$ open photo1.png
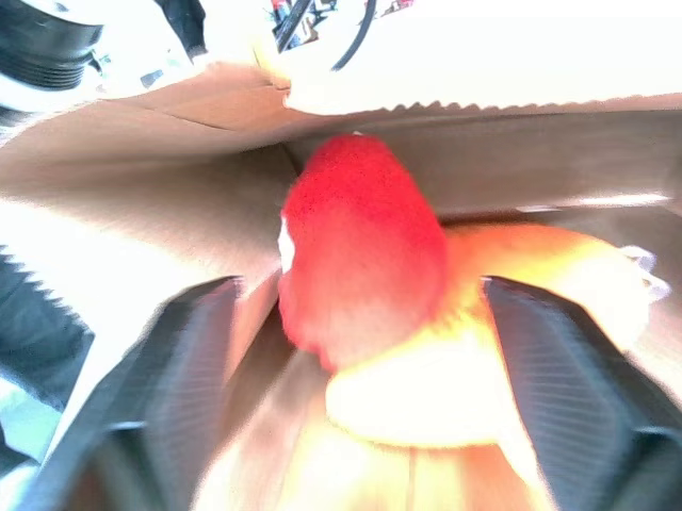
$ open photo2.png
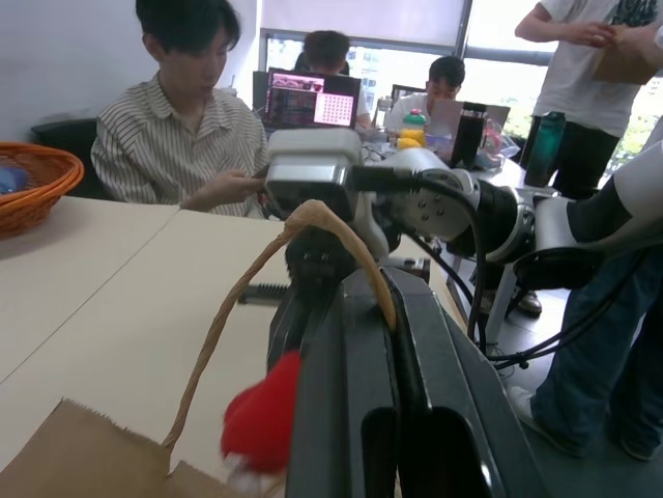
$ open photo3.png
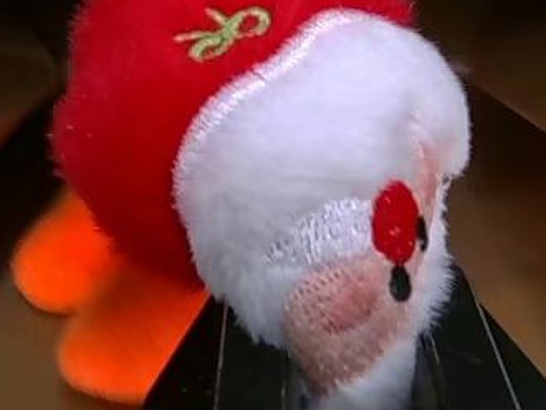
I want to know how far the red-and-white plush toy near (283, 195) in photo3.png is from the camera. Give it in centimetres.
Roughly 6.1 cm
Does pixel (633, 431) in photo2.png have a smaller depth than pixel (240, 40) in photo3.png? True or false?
False
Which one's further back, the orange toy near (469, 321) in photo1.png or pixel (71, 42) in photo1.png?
Pixel (71, 42) in photo1.png
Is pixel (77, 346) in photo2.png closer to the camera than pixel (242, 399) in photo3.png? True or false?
False
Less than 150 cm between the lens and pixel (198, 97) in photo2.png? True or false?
True
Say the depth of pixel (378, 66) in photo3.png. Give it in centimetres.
Roughly 6.9 cm
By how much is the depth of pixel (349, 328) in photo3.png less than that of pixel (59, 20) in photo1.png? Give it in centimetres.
12.0 cm
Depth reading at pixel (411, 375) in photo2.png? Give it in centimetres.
Roughly 6.1 cm
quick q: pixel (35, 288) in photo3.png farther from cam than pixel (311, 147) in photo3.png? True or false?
True
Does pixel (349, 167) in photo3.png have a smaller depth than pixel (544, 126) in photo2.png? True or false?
True
